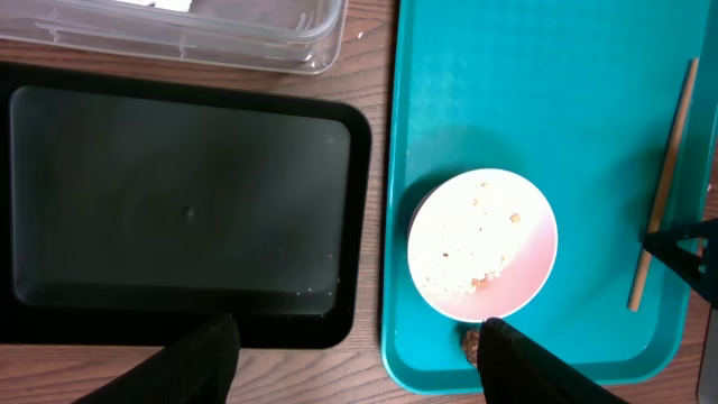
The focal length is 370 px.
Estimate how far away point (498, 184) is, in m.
0.30
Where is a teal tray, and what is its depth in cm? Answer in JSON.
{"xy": [540, 82], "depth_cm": 31.3}
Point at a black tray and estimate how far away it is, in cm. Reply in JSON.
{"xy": [185, 186], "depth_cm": 28.2}
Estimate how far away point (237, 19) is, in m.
0.27
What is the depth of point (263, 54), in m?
0.27
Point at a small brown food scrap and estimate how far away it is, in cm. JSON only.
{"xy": [469, 341], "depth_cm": 32.2}
